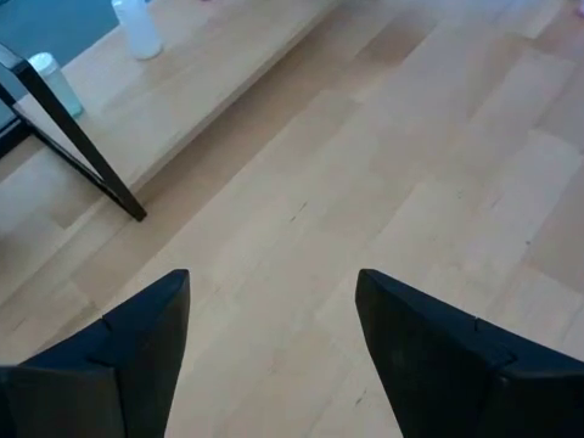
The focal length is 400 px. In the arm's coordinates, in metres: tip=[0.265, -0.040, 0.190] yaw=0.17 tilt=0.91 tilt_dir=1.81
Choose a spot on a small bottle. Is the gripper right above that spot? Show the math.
Small bottle: pixel (44, 62)
Going straight down, the gripper lands at: (277, 400)
Offset right in the picture ≈ -0.190 m
Offset up in the picture ≈ 0.263 m
Picture right, in the arm's axes = (cos(yaw), sin(yaw)) = (cos(0.17), sin(0.17)) = (0.986, 0.169)
Picture up, in the arm's axes = (-sin(yaw), cos(yaw)) = (-0.169, 0.986)
Move = offset right · picture right + offset up · picture up = -0.190 · (0.986, 0.169) + 0.263 · (-0.169, 0.986) = (-0.232, 0.227) m
New position = tip + move = (0.265, -0.040) + (-0.232, 0.227) = (0.033, 0.187) m
Length of the move = √((-0.232)² + 0.227²) = 0.325 m
Lined up (within 0.02 m)? 0.325 ≥ 0.02, so no
